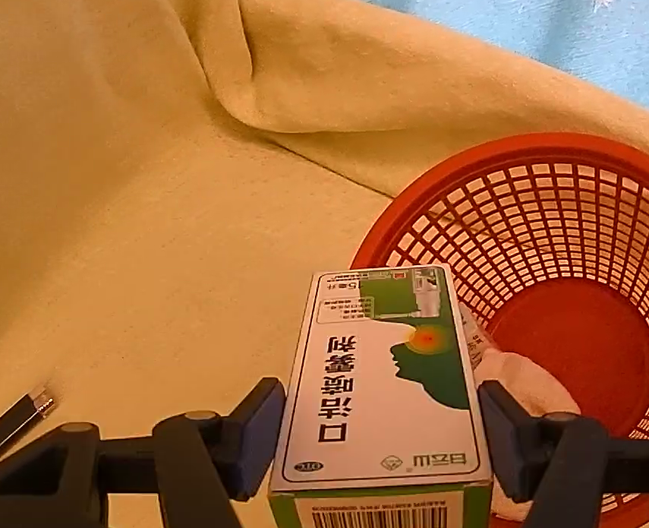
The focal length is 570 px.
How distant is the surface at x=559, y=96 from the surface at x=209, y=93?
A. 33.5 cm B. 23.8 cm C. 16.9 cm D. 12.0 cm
A
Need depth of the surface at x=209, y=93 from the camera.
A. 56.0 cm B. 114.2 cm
A
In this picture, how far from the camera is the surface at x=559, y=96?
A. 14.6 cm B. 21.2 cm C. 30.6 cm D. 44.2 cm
D
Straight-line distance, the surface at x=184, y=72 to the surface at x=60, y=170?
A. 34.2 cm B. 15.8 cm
B
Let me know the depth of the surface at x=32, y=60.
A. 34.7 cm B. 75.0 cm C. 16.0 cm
A
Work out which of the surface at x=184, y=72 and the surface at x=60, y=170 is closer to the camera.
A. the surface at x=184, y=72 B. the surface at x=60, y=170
B
